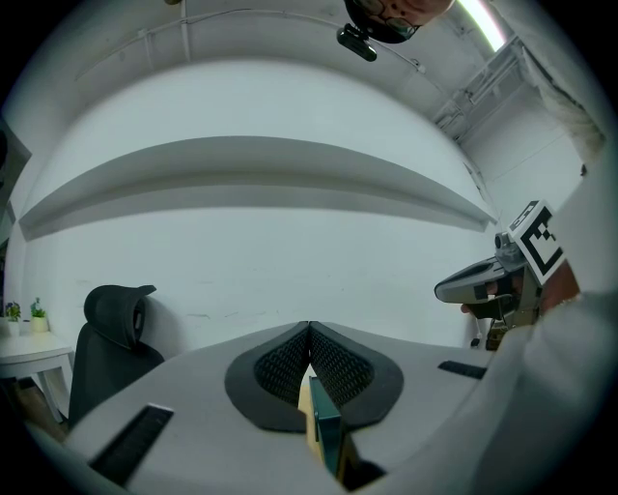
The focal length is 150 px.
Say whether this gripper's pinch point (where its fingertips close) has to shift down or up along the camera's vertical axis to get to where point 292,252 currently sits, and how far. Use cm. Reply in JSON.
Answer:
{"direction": "up", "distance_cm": 4.0}

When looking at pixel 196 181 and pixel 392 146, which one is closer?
pixel 196 181

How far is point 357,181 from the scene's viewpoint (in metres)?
0.61

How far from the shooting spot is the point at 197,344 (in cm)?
31.4

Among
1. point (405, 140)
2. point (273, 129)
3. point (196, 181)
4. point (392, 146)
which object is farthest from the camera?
point (405, 140)

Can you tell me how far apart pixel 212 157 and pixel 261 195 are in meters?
0.21

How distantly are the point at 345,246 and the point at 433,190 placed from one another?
0.70 m

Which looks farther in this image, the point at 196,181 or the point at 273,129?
the point at 196,181

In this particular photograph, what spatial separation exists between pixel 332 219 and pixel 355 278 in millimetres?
231

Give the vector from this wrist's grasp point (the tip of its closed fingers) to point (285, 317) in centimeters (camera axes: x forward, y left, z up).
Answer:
(29.4, 7.9, -15.1)

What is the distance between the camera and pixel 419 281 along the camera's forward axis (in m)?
0.58

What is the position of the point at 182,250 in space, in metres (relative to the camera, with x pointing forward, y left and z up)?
(0.370, 0.392, -0.007)

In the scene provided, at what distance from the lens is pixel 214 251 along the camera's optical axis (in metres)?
0.40

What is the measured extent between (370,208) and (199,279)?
693mm

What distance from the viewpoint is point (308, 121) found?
0.41 meters

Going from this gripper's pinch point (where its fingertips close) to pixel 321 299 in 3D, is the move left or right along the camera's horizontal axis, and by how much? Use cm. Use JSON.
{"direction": "right", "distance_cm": 2.9}

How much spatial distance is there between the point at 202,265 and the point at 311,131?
546mm

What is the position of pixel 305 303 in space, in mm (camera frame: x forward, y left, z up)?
(430, 11, -167)

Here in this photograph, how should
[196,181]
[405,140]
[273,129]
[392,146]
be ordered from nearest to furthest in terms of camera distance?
[273,129] → [196,181] → [392,146] → [405,140]

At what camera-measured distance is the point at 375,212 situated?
0.60 meters

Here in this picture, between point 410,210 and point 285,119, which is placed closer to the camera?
point 285,119

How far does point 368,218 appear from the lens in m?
0.58

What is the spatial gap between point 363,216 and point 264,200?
398 millimetres

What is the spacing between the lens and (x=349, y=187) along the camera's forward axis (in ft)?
1.97

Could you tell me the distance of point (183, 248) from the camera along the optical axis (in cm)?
37.2

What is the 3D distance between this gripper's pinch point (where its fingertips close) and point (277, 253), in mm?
357

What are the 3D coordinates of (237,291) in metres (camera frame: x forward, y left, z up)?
(0.388, 0.209, -0.125)
